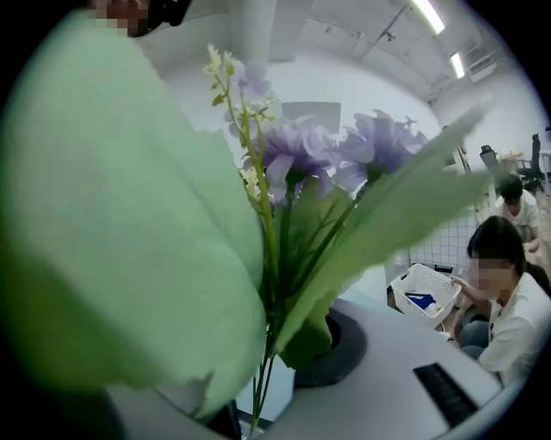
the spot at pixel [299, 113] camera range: 0.576 metres
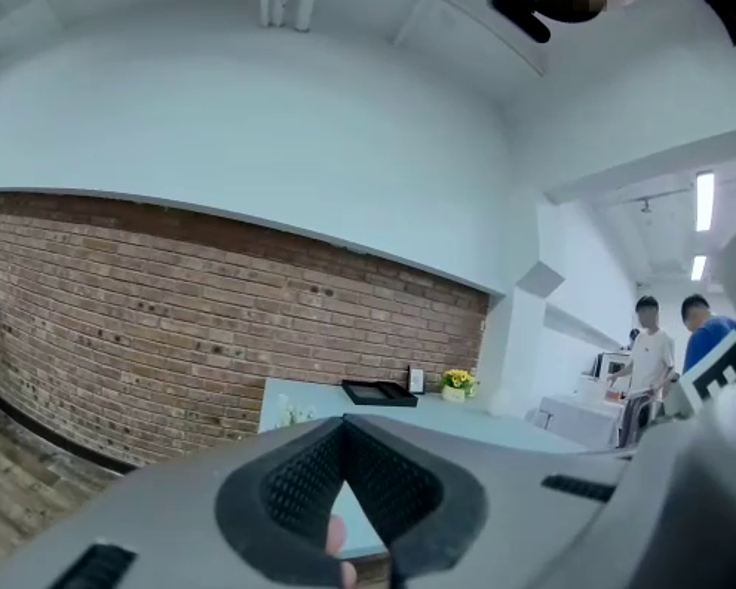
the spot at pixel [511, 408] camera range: 1.275 metres
